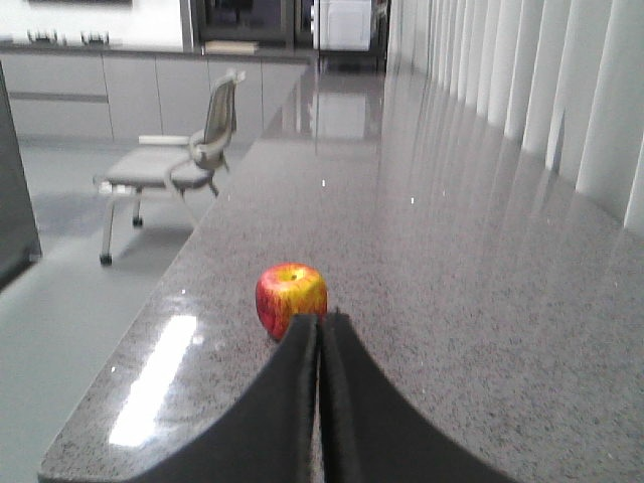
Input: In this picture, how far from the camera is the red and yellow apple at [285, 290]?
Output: roughly 18.3 inches
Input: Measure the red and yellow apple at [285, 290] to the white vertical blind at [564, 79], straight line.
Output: roughly 34.2 inches
